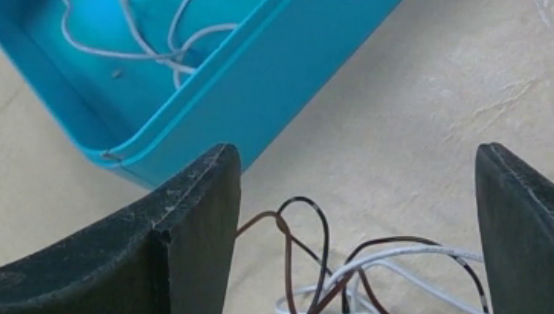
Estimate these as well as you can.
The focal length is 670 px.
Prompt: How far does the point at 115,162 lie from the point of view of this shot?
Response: 0.239 metres

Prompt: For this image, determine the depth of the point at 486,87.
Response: 0.246 metres

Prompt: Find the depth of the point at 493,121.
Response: 0.241 metres

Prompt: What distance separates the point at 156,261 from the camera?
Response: 0.094 metres

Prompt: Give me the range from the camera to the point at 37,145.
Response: 0.337 metres

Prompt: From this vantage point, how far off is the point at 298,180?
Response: 0.268 metres

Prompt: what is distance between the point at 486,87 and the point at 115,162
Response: 0.138 metres

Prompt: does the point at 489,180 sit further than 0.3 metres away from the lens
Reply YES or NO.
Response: NO

